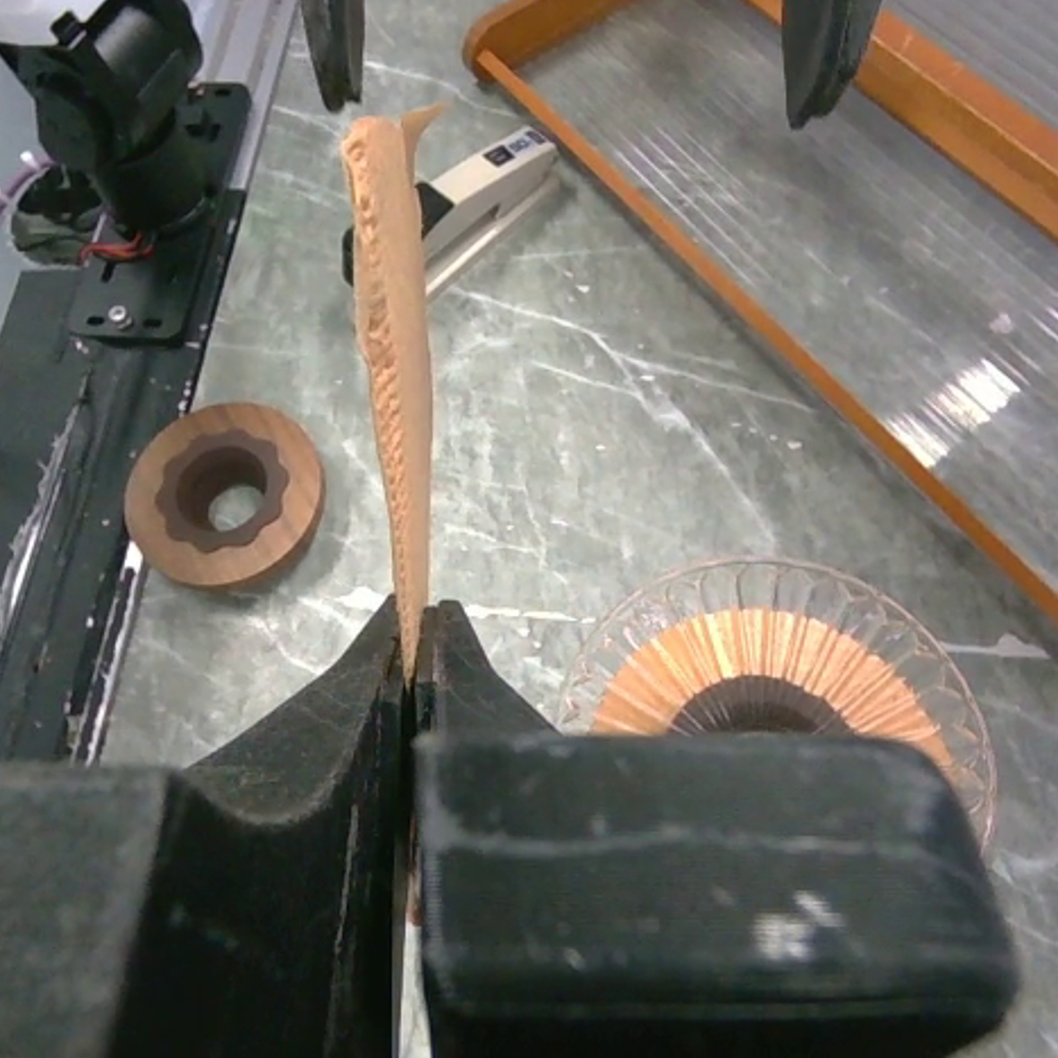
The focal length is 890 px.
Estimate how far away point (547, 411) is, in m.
0.473
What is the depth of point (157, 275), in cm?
52.2
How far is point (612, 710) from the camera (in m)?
0.266
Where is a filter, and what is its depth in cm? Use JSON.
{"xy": [737, 644], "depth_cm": 27.1}
